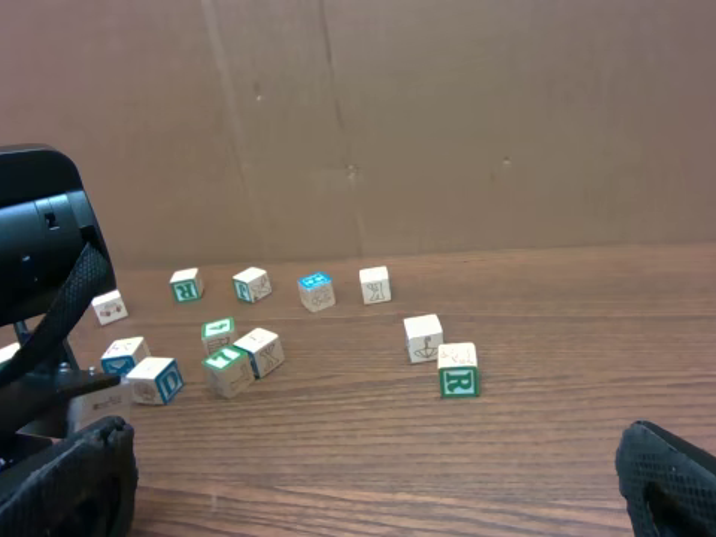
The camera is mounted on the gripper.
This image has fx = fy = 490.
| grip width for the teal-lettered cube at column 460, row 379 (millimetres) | 30 |
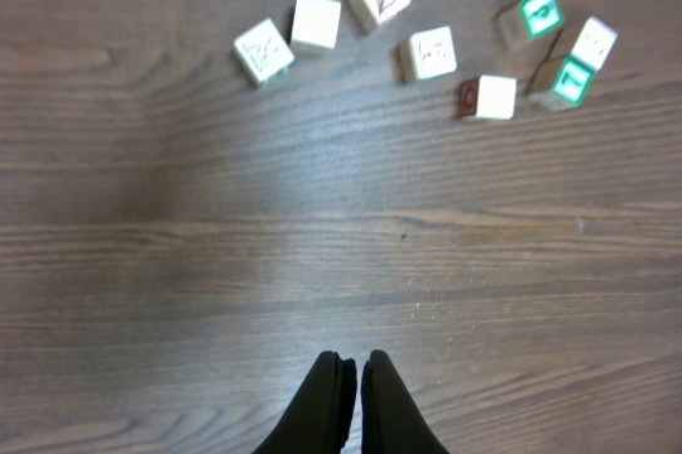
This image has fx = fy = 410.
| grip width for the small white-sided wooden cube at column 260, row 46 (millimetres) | 32 |
